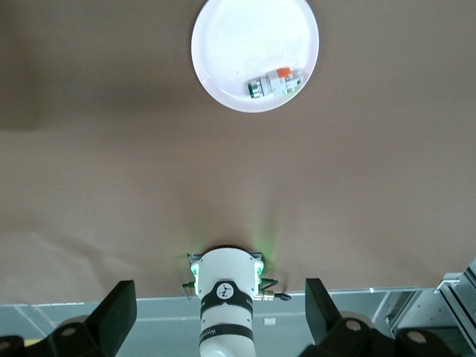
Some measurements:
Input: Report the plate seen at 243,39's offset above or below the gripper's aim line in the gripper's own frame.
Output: The up/down move of the end effector in its own frame that lines it up with the plate seen at 243,39 is 233 mm up.
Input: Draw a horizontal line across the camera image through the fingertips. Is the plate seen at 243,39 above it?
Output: Yes.
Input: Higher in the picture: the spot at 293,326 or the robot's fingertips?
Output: In the picture, the robot's fingertips appear higher than the spot at 293,326.
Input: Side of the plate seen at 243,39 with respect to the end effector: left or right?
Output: In the photo, the plate seen at 243,39 is found to the right of the gripper.
